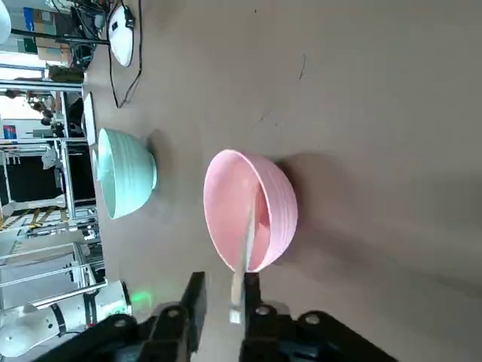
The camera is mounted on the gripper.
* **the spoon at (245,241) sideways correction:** right 0.4 in
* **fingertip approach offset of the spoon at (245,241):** 3.3 in
